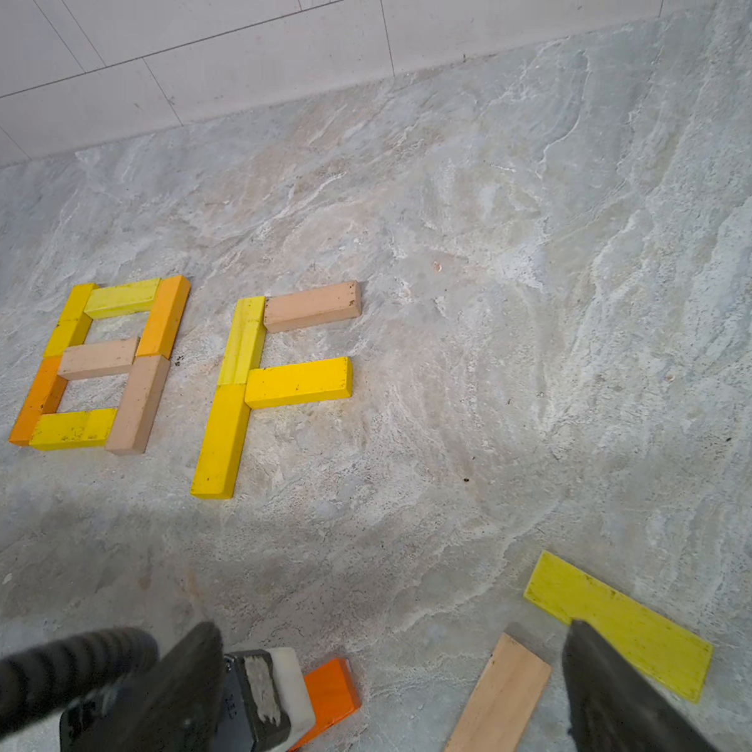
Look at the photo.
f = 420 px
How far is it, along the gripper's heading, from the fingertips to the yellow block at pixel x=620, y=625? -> 9.2 cm
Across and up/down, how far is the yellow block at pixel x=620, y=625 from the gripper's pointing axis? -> 12.6 cm right, 11.7 cm down
